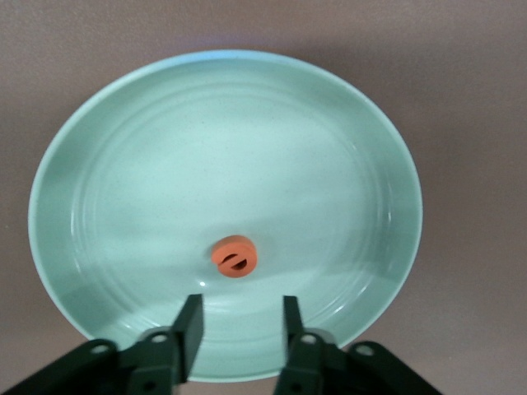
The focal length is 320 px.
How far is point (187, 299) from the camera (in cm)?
15.0
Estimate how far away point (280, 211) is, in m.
0.183
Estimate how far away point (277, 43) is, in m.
0.149
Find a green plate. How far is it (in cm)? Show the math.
Position in the image: (165, 156)
Opposite edges: (53, 141), (403, 284)
Span in pixels = √((403 - 53)² + (284 - 141)²) = 378 px
Actual span ≈ 19.3 cm
Depth = focal length · actual span / span in pixels = 320 · 19.3 / 378 = 16.3 cm
